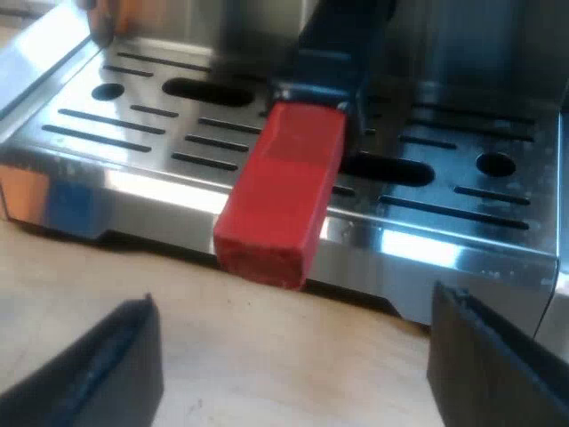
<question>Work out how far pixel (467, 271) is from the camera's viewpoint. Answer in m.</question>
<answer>~0.236 m.</answer>
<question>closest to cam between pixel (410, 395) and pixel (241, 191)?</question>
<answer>Pixel (241, 191).</answer>
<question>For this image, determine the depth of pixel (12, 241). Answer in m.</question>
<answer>~0.327 m.</answer>
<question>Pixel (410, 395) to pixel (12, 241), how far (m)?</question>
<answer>~0.243 m.</answer>
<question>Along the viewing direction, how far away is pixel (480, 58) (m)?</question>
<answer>~0.301 m.</answer>
